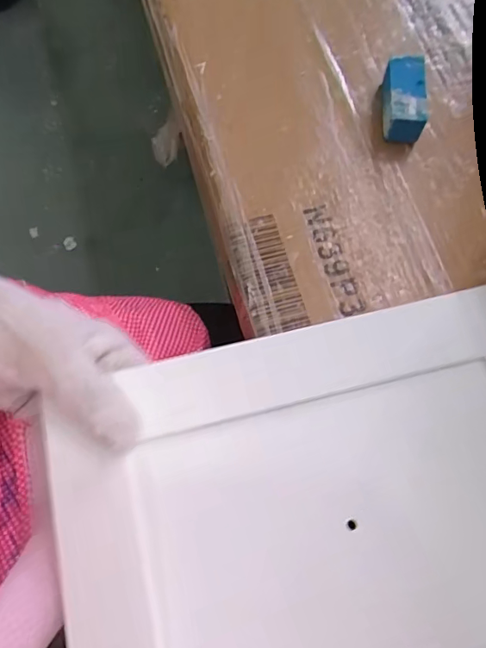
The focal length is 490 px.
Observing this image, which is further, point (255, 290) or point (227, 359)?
point (255, 290)

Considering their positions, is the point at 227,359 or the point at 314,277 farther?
the point at 314,277

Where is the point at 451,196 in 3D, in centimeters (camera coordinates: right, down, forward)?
(14.0, -8.6, 32.9)

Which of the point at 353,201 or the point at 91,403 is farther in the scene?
the point at 353,201

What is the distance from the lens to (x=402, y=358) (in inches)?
10.95

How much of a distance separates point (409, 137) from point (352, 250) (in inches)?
3.62

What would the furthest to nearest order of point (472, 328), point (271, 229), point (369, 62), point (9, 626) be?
point (369, 62)
point (271, 229)
point (472, 328)
point (9, 626)

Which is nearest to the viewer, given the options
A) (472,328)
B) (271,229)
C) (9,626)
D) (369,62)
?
(9,626)

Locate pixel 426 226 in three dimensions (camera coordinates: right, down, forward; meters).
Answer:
(0.121, -0.064, 0.321)

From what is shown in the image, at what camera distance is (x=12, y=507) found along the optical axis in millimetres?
304

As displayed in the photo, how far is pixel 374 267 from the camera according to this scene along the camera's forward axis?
31.1 cm

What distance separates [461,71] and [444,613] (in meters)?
0.356

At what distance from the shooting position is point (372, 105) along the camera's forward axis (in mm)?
351

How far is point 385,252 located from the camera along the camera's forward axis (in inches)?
12.43

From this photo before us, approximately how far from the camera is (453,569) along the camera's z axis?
0.801 ft

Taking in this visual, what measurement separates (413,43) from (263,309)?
0.802 feet

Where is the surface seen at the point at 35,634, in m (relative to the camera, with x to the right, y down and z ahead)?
(-0.099, 0.149, 0.235)

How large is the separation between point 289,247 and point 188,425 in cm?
12.8

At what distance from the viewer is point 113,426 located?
0.249 metres

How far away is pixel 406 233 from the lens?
12.57 inches

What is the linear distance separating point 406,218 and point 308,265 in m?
0.075

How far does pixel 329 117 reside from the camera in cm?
34.6

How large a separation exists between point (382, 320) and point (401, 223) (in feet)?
0.253
